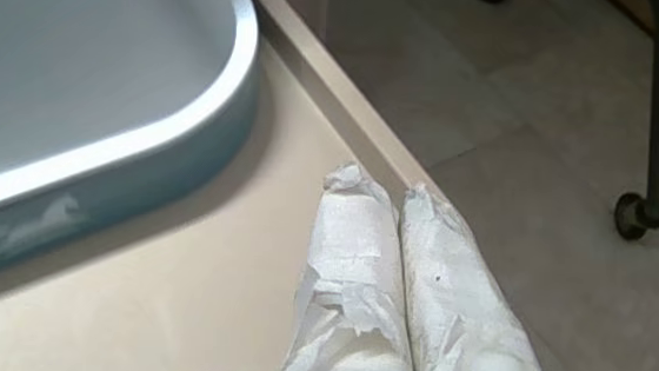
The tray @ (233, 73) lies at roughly 0.45 meters from the camera.
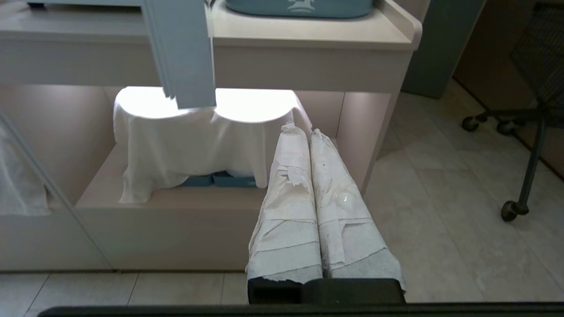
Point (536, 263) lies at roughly 1.21 meters from the camera.
